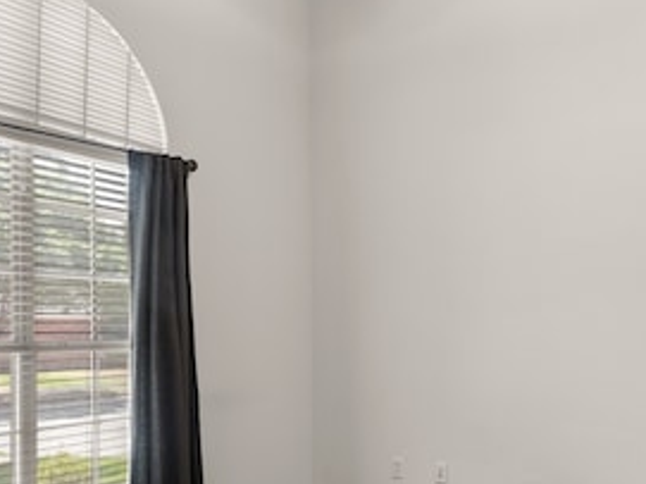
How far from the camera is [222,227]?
4195 mm

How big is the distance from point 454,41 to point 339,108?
2.83 feet

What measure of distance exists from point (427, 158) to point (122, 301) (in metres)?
1.84

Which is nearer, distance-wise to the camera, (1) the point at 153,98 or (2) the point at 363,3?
(1) the point at 153,98

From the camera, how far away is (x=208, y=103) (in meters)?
4.19

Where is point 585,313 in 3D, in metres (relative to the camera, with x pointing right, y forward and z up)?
(1.37, 3.52, -0.37)

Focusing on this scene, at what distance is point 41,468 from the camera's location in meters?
3.30

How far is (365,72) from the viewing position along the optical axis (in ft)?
15.0

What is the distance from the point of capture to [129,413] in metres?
3.66

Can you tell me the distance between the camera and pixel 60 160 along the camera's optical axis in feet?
11.5

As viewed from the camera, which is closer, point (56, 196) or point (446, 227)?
point (56, 196)

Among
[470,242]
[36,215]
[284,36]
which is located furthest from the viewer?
[284,36]

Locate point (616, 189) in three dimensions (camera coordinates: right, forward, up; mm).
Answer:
(1501, 3487, 274)

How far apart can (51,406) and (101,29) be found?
1.74 m

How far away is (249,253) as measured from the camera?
4323 millimetres

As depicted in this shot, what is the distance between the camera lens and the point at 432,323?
4121 millimetres

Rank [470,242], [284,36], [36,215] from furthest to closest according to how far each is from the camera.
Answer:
[284,36]
[470,242]
[36,215]

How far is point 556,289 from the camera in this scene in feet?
12.0

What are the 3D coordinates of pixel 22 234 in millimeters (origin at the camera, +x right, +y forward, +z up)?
(-1218, 3343, 6)

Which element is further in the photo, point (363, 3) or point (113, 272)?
point (363, 3)

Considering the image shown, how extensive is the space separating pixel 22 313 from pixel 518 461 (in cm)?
248

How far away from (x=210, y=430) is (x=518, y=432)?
1680mm

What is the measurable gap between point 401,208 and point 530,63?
1.11 metres
